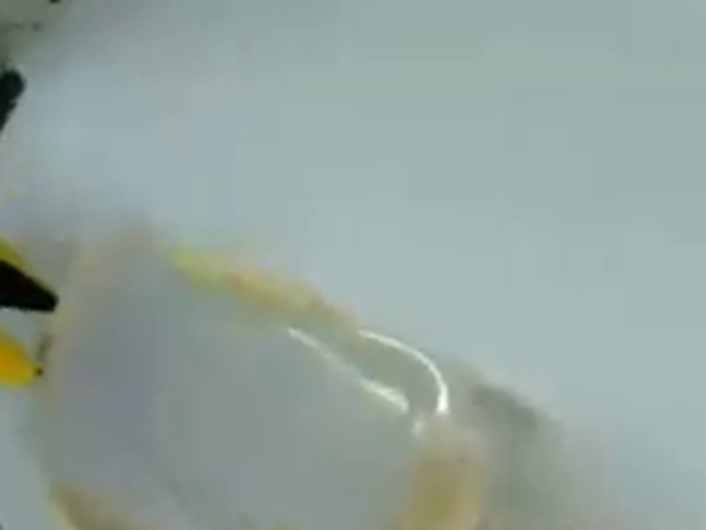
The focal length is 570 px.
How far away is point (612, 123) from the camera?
0.748 feet

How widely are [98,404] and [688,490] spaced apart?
0.299m

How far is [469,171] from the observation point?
0.251 metres

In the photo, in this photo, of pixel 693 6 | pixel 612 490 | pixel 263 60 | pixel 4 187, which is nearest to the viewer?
pixel 612 490

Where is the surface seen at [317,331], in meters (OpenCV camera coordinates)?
(-0.016, 0.030, 0.255)

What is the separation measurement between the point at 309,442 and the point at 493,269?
10.7 cm

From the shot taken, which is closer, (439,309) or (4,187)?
(439,309)

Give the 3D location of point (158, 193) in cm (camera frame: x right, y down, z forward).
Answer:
(-12.2, -4.4, 34.2)

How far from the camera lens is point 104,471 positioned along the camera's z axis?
0.934ft

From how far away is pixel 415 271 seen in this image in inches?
9.62

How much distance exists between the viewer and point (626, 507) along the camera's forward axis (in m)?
0.174

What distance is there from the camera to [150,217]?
0.337 metres

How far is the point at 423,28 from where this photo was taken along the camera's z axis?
11.71 inches

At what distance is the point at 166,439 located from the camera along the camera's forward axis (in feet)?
0.895

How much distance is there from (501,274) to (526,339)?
29 millimetres

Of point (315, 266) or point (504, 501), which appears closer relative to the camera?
point (504, 501)

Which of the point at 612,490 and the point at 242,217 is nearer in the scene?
the point at 612,490

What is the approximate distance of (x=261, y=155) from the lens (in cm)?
31.3

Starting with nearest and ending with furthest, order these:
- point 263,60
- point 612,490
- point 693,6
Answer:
point 612,490
point 693,6
point 263,60

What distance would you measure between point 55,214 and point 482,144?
0.321 meters

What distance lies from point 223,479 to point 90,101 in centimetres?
34.4

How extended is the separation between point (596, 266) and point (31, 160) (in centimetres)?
46.6

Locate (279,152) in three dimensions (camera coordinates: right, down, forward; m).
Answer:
(-0.040, -0.061, 0.307)
